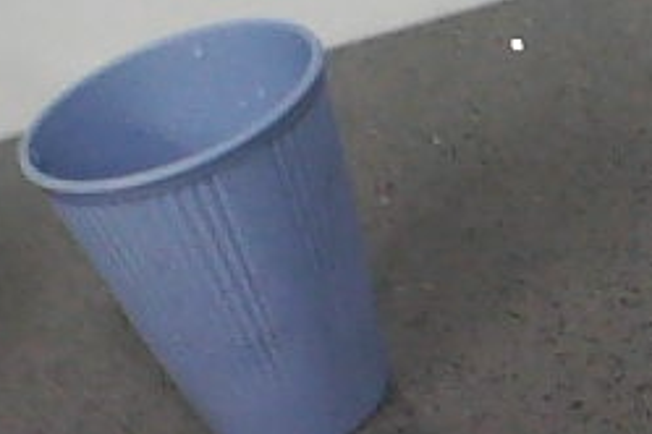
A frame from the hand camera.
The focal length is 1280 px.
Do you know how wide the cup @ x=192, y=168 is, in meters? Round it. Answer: around 0.07 m
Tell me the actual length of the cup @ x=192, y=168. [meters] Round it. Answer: around 0.12 m
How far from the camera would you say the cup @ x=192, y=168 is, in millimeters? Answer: around 291 mm
